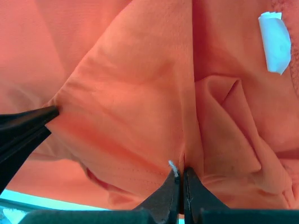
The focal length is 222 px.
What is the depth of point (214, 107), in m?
0.147
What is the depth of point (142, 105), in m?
0.166
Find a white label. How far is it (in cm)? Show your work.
Location: (275, 42)
Edge pixels: (271, 12), (282, 73)
Size in the image = √((282 − 271)² + (73 − 12)²) = 62 px
Real size ≈ 3.5 cm
Depth = focal length × real size ÷ size in the image = 222 × 3.5 ÷ 62 = 12.5 cm
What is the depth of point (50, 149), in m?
0.238
